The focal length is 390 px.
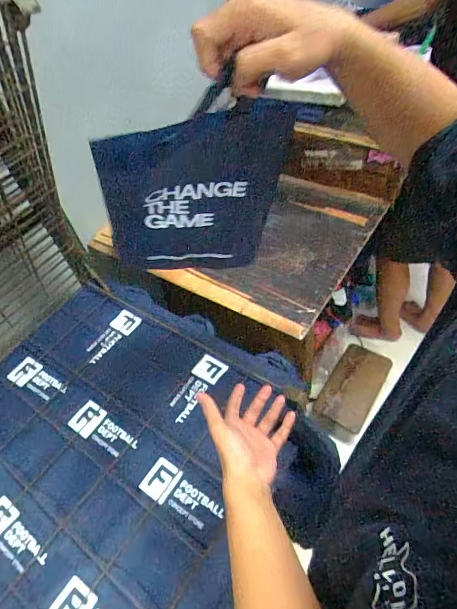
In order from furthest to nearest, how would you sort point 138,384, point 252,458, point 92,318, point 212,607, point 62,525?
point 92,318 > point 138,384 > point 62,525 > point 212,607 > point 252,458

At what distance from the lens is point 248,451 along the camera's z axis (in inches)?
18.38

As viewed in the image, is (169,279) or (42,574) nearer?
(42,574)

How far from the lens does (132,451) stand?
0.729m

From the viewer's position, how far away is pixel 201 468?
0.690m

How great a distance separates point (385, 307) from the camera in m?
1.727

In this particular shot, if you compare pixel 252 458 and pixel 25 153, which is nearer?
pixel 252 458

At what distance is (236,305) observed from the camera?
954 millimetres

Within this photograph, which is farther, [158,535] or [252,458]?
[158,535]

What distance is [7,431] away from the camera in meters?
0.790

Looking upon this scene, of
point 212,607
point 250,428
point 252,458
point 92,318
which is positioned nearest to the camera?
point 252,458

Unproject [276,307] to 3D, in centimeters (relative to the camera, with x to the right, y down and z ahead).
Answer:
(11.2, 0.7, 92.2)

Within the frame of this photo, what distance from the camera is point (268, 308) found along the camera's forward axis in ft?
3.051

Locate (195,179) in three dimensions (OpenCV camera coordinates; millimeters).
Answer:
(-46, -174, 548)

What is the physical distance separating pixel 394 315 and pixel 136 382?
127.5 centimetres

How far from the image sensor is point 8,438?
2.562 feet

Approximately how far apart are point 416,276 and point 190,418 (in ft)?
4.325

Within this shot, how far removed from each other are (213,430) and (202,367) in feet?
1.124

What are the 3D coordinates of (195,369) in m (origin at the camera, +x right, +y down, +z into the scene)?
(-0.068, 0.135, 0.816)

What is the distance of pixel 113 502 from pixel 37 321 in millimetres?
496

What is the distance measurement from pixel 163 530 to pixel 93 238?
33.94 inches

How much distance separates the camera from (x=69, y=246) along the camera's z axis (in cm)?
92.5

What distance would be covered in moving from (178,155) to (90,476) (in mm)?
573
